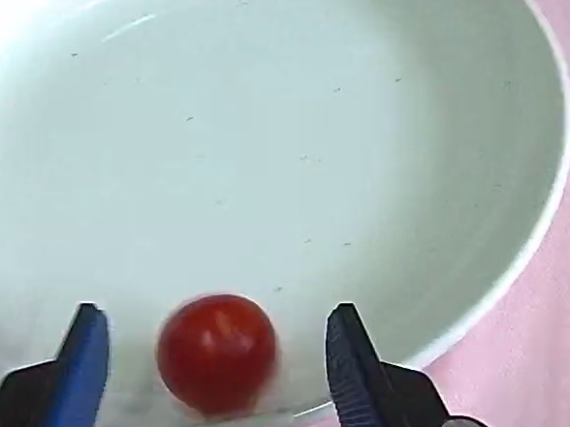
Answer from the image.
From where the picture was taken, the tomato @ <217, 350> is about 5.2 inches away.
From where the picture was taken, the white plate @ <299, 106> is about 8.7 inches away.
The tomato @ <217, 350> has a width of 1.1 inches.
